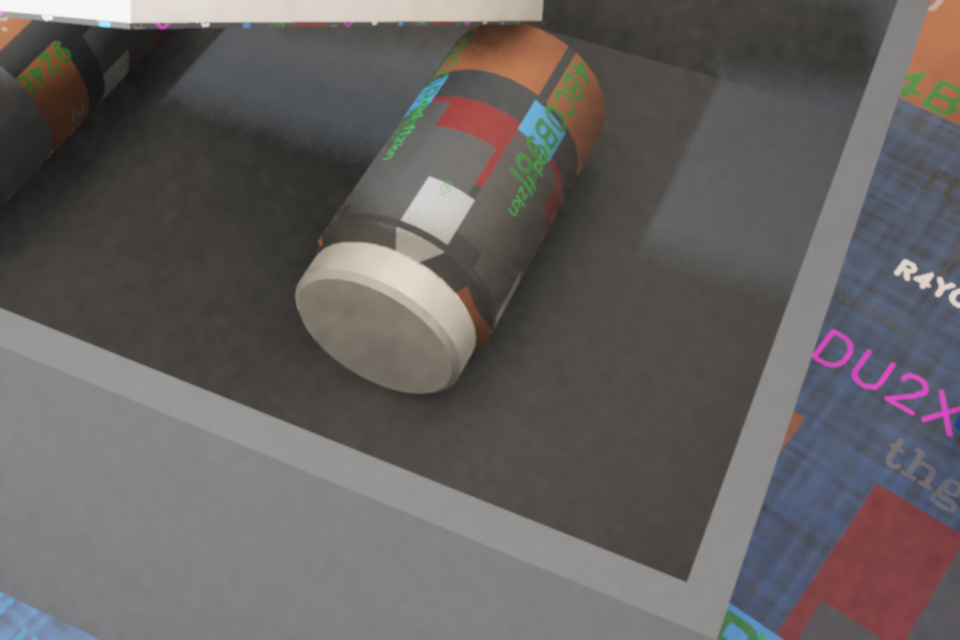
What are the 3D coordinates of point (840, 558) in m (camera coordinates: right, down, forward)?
(0.107, 0.071, 0.332)

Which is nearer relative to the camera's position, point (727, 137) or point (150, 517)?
point (150, 517)

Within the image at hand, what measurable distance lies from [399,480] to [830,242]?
0.081 metres

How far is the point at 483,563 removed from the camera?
15.8 centimetres

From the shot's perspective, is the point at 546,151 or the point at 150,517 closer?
the point at 150,517

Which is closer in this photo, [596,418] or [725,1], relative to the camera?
[596,418]

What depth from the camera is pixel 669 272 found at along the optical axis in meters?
0.394

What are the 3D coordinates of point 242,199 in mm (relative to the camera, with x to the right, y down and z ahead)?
(-88, -45, 417)

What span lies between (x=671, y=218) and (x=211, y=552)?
24.6 cm

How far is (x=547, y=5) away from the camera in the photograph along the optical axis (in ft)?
1.514

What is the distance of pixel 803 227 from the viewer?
1.329ft

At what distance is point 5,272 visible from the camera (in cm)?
39.8

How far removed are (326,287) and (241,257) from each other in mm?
82

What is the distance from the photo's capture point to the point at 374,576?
0.596ft

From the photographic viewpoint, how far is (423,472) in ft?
1.143

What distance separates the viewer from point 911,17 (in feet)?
0.711

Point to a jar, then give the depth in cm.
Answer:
[453,209], 33.4 cm

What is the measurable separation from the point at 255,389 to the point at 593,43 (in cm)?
20.8
